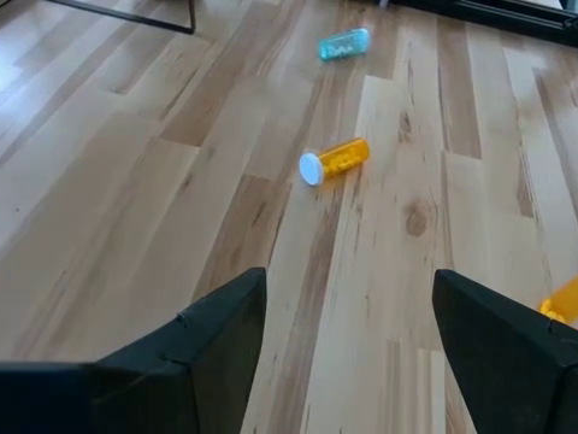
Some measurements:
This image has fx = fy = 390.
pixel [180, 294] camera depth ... 0.271 m.
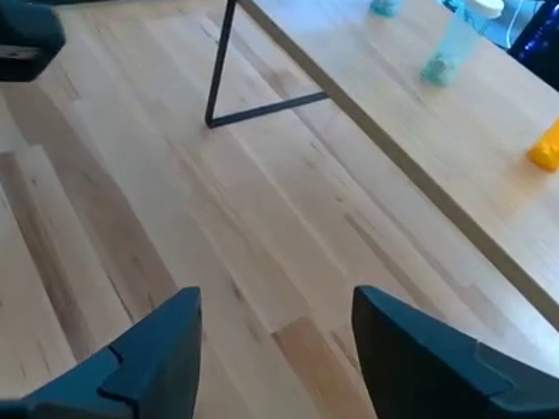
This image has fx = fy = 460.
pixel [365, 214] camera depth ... 0.459 m.
